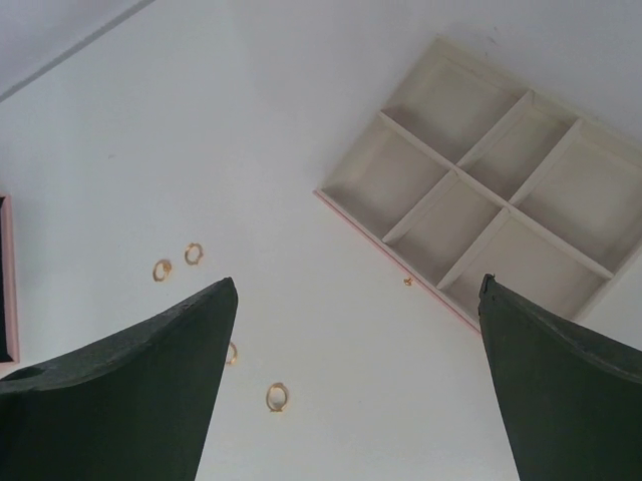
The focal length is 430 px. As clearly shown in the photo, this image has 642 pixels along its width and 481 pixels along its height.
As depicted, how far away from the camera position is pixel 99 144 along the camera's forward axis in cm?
55.1

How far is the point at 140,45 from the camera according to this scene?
54.8 cm

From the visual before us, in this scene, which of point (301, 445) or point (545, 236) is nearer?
point (545, 236)

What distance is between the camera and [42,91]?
2.044ft

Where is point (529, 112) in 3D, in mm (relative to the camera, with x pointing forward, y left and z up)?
(318, -160, 98)

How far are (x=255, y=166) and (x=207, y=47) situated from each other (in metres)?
0.17

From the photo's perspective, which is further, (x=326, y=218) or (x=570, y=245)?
(x=326, y=218)

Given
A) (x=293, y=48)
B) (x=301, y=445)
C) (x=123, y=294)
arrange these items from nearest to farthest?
(x=301, y=445) < (x=293, y=48) < (x=123, y=294)

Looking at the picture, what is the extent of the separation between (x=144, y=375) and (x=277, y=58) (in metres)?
0.42

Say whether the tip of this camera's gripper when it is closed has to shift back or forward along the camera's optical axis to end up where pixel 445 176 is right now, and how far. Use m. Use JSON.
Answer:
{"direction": "forward", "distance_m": 0.171}

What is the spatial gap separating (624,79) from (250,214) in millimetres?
334

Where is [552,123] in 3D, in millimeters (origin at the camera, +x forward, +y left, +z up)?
(309, -174, 88)

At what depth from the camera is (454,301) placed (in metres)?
0.31

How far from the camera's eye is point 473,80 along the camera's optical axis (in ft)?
1.13

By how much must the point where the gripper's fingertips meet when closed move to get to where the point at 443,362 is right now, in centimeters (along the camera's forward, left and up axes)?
(17.6, -8.2, -7.7)

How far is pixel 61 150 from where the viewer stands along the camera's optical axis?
583mm

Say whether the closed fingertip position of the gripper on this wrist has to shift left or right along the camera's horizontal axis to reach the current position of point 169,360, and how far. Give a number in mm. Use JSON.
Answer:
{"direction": "left", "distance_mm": 46}

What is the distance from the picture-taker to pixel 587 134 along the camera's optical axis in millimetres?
291

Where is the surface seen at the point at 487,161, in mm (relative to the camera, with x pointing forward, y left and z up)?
(329, -131, 62)

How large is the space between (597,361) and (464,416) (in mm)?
265

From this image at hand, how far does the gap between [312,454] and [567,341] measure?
322 mm

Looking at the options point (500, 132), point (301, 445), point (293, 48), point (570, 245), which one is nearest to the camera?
point (570, 245)

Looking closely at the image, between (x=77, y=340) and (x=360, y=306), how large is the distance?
346mm

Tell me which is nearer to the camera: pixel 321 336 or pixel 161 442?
pixel 161 442

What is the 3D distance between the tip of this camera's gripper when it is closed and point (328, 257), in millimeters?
235

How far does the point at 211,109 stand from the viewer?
18.82 inches

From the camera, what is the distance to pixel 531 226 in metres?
0.30
